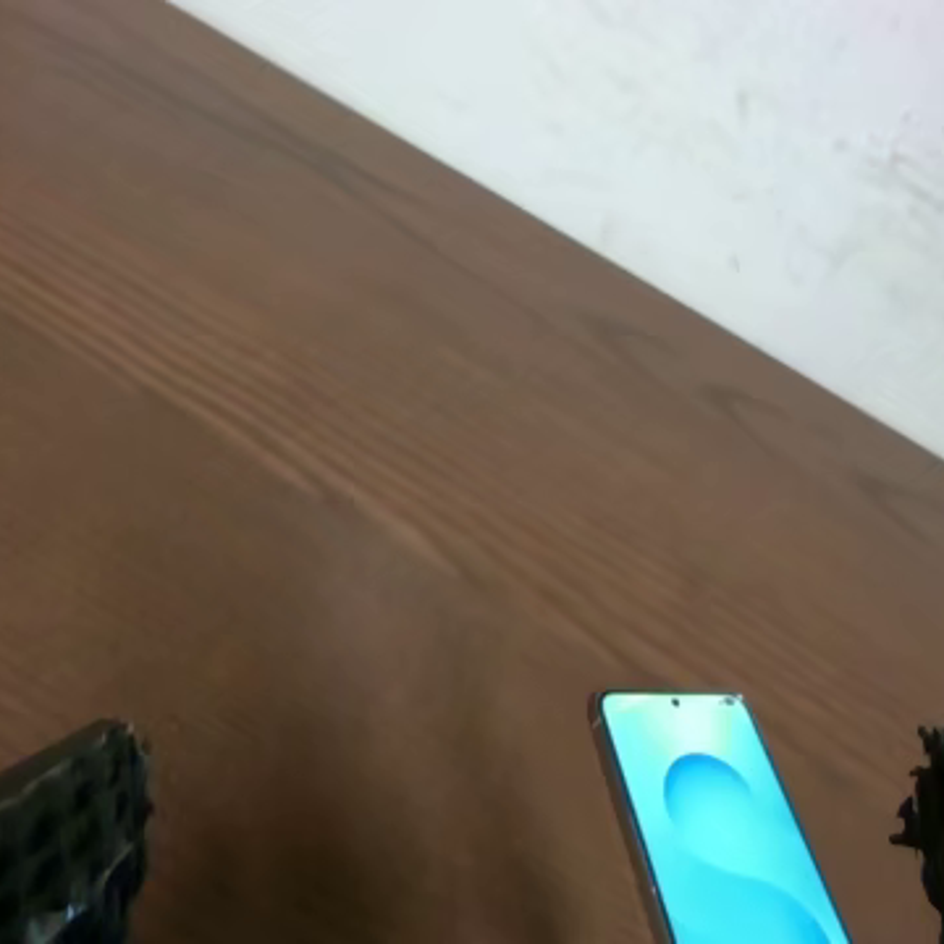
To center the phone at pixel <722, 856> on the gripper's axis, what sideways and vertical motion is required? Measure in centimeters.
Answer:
Move 6.4 centimeters right and 16.2 centimeters down.
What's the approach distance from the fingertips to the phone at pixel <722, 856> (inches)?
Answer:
Approx. 4.9 inches.
